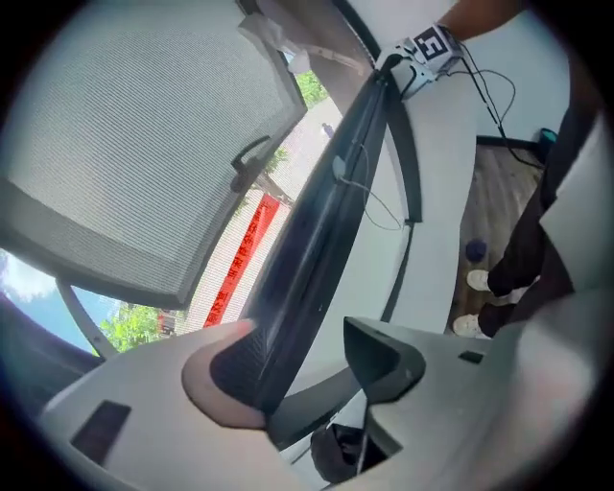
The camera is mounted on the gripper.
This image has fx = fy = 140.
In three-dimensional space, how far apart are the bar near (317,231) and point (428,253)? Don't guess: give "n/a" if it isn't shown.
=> 93.2 cm.
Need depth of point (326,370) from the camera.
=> 35.3 cm.
